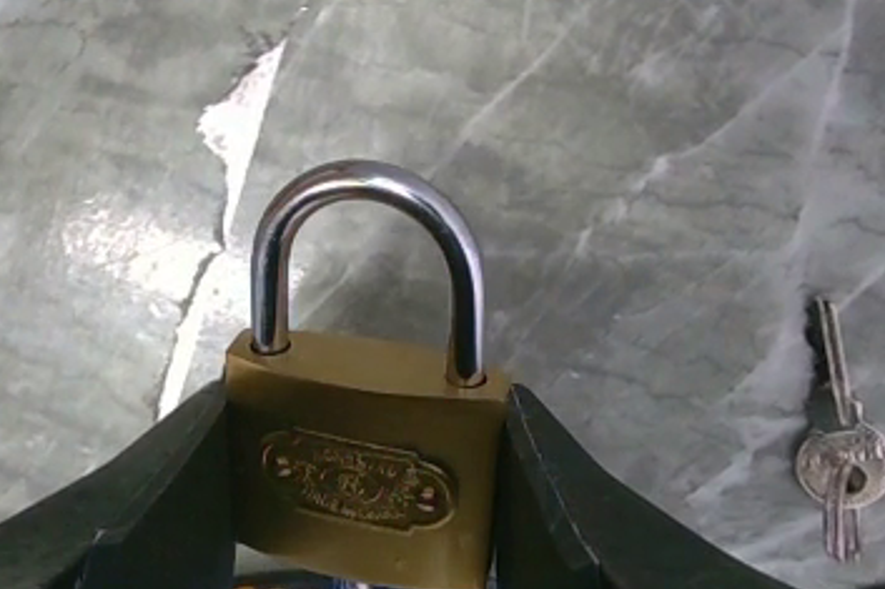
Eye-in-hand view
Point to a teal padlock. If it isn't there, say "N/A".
N/A
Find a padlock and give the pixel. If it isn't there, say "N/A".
(x=364, y=489)
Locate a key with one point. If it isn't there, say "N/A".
(x=838, y=457)
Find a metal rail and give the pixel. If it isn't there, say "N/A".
N/A
